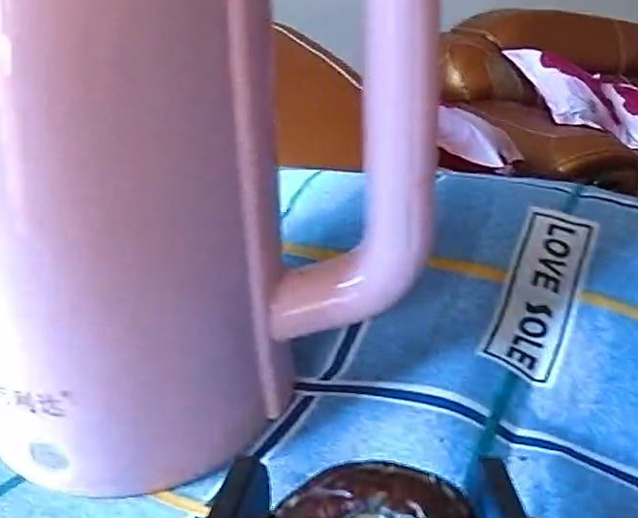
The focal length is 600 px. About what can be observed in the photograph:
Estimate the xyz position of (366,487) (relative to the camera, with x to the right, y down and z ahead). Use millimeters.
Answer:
(8, 39, 96)

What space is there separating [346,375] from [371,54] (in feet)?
0.45

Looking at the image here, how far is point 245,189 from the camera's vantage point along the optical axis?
188 mm

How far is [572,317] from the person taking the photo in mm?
246

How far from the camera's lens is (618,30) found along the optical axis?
2503 mm

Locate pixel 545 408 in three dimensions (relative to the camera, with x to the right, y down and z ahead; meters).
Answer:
(0.091, 0.059, 0.221)

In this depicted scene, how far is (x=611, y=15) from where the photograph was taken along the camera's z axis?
2.74 meters

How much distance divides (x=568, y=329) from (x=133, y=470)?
188 millimetres

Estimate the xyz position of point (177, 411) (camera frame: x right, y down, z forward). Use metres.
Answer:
(-0.049, 0.051, 0.194)

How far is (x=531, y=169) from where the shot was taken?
67.26 inches

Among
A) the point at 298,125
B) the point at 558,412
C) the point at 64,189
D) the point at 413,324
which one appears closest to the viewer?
the point at 64,189

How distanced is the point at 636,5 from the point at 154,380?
137.96 inches

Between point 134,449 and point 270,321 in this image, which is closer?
point 134,449

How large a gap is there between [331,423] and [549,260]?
129mm

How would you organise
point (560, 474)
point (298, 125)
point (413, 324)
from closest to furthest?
point (560, 474) → point (413, 324) → point (298, 125)

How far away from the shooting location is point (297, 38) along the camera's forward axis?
43.19 inches

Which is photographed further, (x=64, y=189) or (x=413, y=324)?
(x=413, y=324)

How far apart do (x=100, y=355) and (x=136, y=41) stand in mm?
93

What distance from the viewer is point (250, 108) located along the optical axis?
7.06 inches

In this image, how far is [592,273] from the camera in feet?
0.84

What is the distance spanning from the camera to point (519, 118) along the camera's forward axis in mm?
1922

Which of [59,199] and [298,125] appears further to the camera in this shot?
[298,125]

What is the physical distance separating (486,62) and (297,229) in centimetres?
205.8
